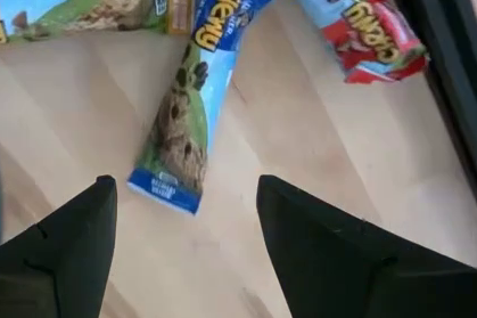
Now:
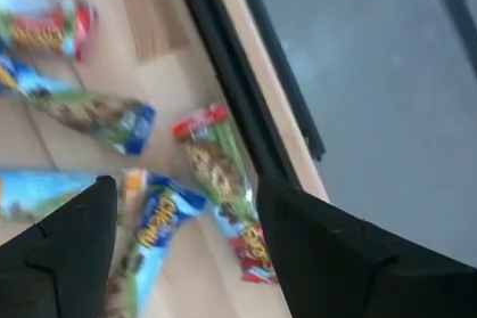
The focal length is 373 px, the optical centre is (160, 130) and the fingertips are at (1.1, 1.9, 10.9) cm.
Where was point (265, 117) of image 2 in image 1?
out of view
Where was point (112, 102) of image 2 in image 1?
out of view
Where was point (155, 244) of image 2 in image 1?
[220, 45]
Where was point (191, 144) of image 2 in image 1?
out of view
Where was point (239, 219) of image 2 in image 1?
out of view
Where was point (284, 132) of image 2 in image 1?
out of view
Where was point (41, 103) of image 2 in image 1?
out of view
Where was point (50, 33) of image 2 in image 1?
out of view
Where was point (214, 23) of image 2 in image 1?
out of view
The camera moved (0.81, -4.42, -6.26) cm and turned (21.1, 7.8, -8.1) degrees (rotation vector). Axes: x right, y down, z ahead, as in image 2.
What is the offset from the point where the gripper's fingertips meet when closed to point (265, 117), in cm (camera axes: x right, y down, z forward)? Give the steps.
In image 1: out of view, so can't triangulate
Depth by eye ≈ 25.5 cm
Right of the camera = (x - centre x) * depth / focal length = (265 - 160) * 25.5 / 373 = 7.2 cm
Down from the camera = (y - centre y) * depth / focal length = (117 - 130) * 25.5 / 373 = -0.9 cm
From the fingertips = (right, down, depth) - fingertips = (7.2, -0.9, 25.5) - (1.1, 1.9, 10.9) = (6.1, -2.8, 14.6) cm
Would closing now pinch that exact spot? no
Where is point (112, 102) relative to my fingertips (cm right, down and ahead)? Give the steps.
In image 1: out of view, so can't triangulate
Depth by eye ≈ 23.7 cm
Right of the camera = (x - centre x) * depth / focal length = (112 - 160) * 23.7 / 373 = -3.0 cm
Down from the camera = (y - centre y) * depth / focal length = (102 - 130) * 23.7 / 373 = -1.8 cm
From the fingertips = (right, down, depth) - fingertips = (-3.0, -1.8, 23.7) - (1.1, 1.9, 10.9) = (-4.1, -3.7, 12.8) cm
Would closing now pinch that exact spot? no
